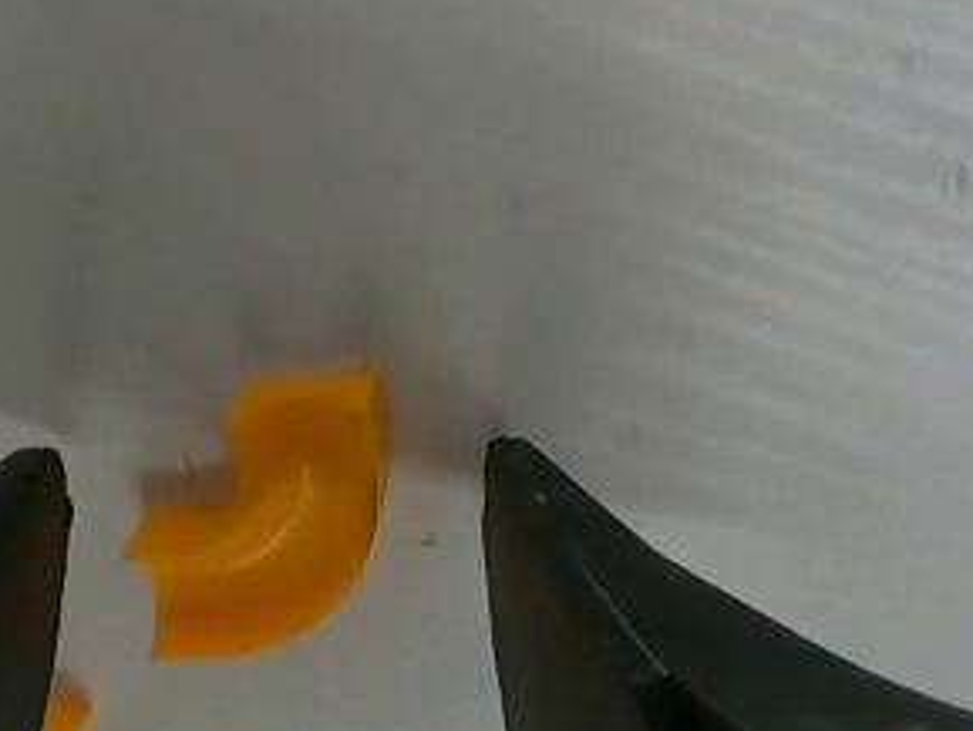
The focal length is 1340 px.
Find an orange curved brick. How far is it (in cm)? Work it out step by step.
Location: (264, 530)
Edges: (252, 379), (266, 649)
Size in the image = sqrt((266 - 252)^2 + (649 - 379)^2) = 270 px
Actual size ≈ 3.3 cm
Distance from the camera = focal length * actual size / size in the image = 1340 * 3.3 / 270 = 16.4 cm
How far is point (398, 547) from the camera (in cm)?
15.9
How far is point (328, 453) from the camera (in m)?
0.150
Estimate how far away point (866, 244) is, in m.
0.135
